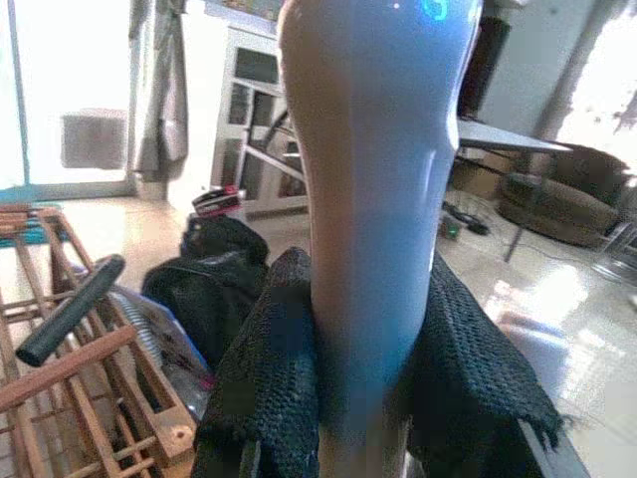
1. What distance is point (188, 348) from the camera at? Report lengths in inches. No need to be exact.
25
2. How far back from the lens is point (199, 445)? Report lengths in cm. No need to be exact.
6
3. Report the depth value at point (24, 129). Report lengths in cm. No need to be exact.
142
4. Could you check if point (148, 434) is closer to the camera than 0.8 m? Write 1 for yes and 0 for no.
1
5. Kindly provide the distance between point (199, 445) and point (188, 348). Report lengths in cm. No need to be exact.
63
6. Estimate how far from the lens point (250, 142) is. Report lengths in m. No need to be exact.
1.32
